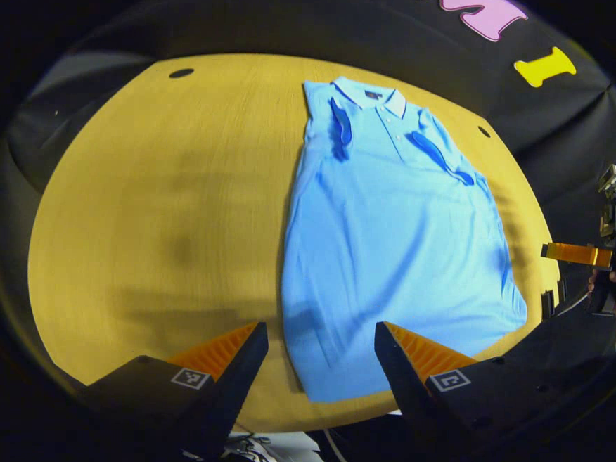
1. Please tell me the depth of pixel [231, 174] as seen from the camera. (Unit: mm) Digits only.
235
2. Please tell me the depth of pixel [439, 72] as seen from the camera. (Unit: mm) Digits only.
369
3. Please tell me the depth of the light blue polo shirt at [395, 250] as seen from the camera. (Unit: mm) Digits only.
234
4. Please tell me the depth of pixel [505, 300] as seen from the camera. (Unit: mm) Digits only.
238
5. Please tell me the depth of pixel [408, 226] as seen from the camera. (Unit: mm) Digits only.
251
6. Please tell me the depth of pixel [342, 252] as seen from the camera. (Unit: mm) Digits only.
221
